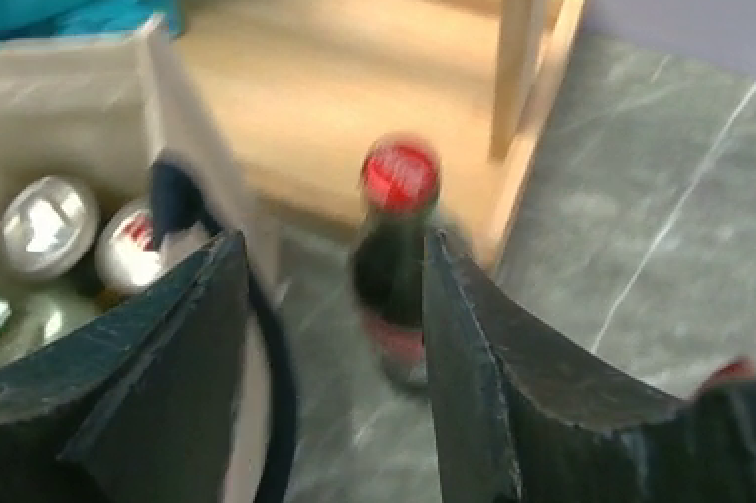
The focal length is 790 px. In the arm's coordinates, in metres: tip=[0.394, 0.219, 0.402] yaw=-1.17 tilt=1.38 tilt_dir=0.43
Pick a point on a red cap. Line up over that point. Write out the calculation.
Red cap: pixel (398, 167)
Going straight down, the gripper lands at: (427, 478)
Gap right in the image: about 0.005 m, after correcting for the viewing angle (in raw pixels, the point is left of the landing spot)
Gap up in the image: about 0.072 m
Image right, in the arm's axes = (cos(yaw), sin(yaw)) = (cos(-1.17), sin(-1.17)) = (0.390, -0.921)
Image up, in the arm's axes = (-sin(yaw), cos(yaw)) = (0.921, 0.390)
Move = gap right * image right + gap up * image up = 0.005 * (0.390, -0.921) + 0.072 * (0.921, 0.390) = (0.068, 0.023) m
Target = tip + move = (0.394, 0.219) + (0.068, 0.023) = (0.462, 0.242) m
Distance to move = sqrt(0.068^2 + 0.023^2) = 0.072 m
Lined up before moving (within 0.02 m)? 0.072 >= 0.02, so no
